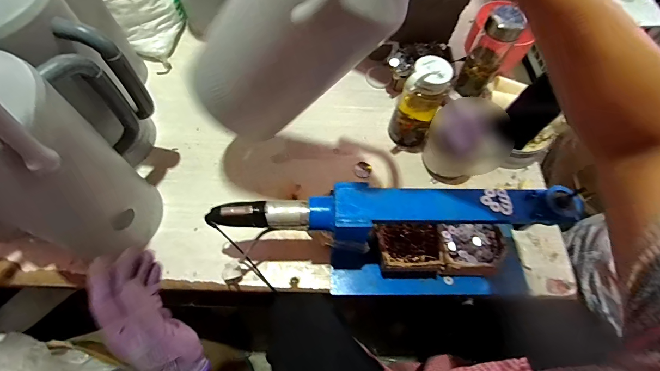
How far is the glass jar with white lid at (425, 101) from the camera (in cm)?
65.3
